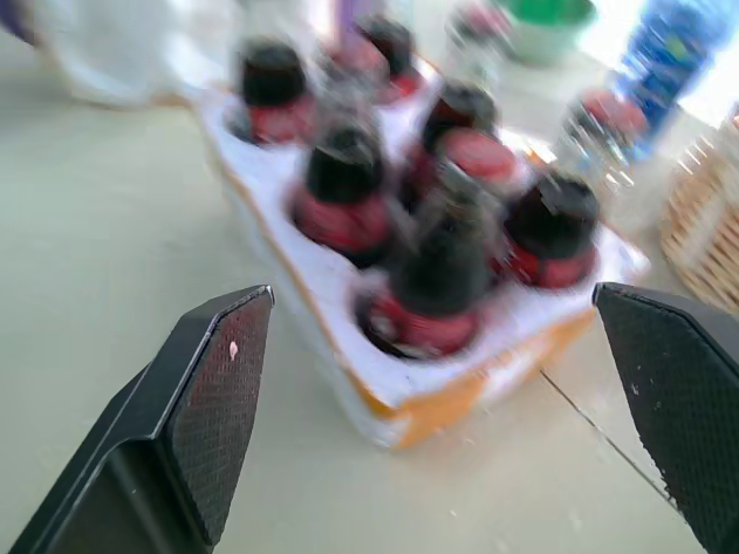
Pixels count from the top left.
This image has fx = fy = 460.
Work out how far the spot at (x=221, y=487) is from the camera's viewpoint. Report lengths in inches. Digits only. 2.8
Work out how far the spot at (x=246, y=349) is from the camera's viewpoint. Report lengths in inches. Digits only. 3.3
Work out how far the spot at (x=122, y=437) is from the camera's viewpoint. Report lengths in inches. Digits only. 2.2
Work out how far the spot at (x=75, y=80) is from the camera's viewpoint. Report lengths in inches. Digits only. 16.1
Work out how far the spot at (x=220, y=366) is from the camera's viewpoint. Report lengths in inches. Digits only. 2.8
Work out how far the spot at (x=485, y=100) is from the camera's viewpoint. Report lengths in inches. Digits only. 8.8
